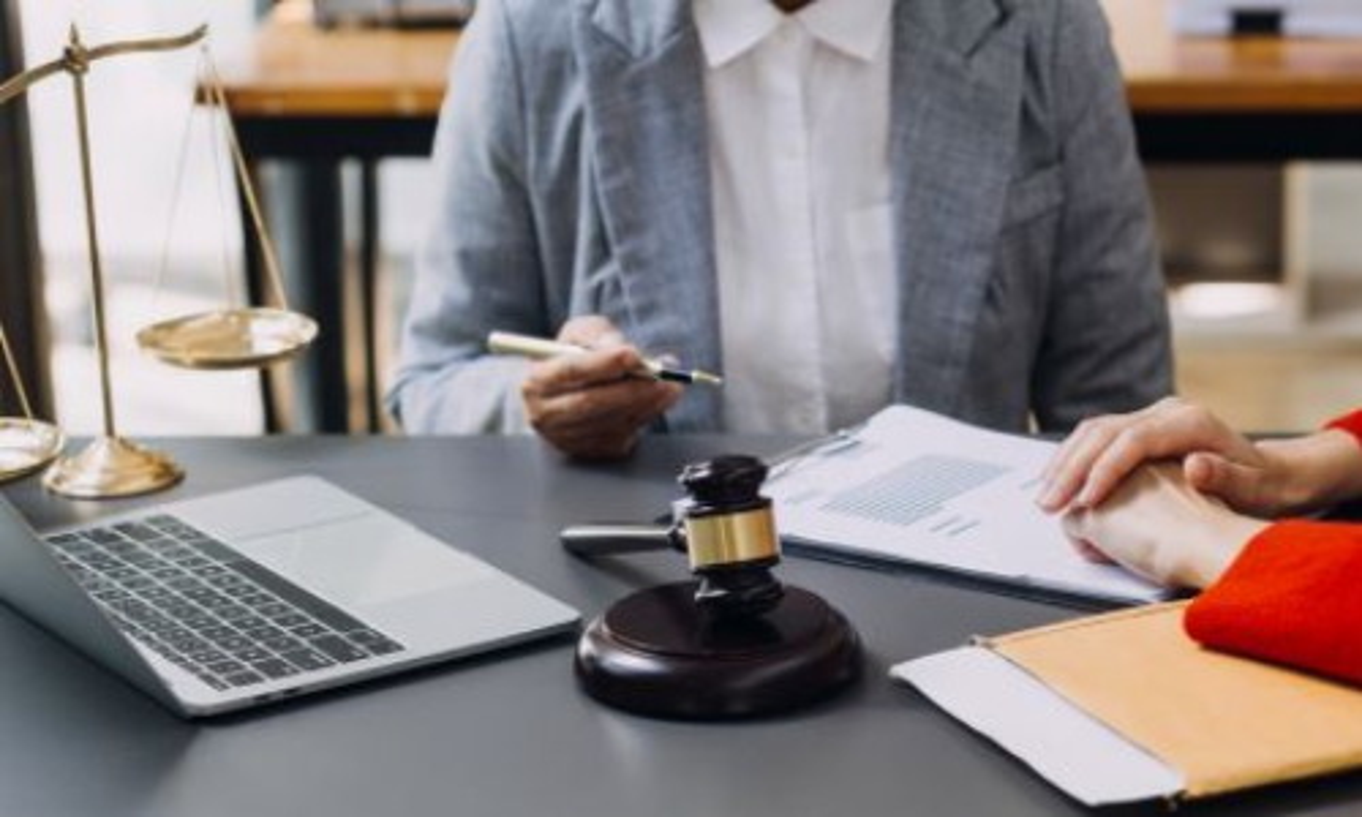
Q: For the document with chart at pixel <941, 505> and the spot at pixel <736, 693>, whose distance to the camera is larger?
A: document with chart at pixel <941, 505>
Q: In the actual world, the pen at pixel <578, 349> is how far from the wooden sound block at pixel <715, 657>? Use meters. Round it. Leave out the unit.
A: 0.4
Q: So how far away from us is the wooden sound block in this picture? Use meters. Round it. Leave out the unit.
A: 1.5
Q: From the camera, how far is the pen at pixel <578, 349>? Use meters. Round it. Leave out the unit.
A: 1.8
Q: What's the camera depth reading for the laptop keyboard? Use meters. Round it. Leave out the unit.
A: 1.6
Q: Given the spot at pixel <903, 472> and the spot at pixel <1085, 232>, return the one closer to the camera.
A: spot at pixel <903, 472>
